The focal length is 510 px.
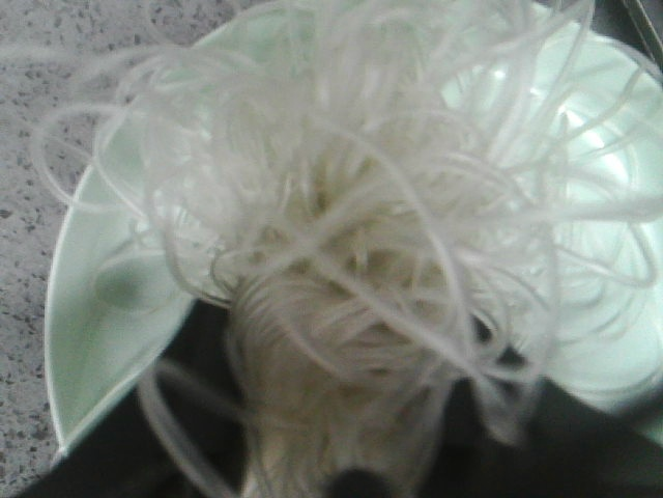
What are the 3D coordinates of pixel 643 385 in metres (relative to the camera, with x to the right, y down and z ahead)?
(0.089, 0.045, 0.146)

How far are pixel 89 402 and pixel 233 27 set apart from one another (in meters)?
0.105

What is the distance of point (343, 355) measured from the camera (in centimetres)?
9.6

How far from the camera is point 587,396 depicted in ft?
0.483

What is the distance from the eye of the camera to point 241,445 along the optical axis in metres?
0.085

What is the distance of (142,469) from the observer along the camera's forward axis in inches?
2.60

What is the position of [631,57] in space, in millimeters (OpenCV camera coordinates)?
(82, -46, 141)

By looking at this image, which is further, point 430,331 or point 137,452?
point 430,331

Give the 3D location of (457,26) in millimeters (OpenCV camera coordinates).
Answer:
(33, -52, 133)

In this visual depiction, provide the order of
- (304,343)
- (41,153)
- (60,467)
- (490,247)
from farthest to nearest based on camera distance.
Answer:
1. (41,153)
2. (490,247)
3. (304,343)
4. (60,467)

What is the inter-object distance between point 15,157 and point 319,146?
97mm

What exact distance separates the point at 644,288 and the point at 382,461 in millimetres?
104

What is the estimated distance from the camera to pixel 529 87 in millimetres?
140

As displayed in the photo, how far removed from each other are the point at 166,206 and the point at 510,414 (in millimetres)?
95

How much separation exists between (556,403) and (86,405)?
0.116 meters

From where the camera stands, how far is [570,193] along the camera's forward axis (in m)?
0.147

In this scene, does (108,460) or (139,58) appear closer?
(108,460)

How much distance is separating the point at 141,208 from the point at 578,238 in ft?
0.402

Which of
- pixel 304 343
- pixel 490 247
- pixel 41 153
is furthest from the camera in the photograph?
pixel 41 153

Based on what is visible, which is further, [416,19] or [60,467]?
[416,19]

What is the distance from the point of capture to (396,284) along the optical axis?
112 mm

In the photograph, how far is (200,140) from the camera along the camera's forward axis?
128mm

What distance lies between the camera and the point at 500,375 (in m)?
0.083
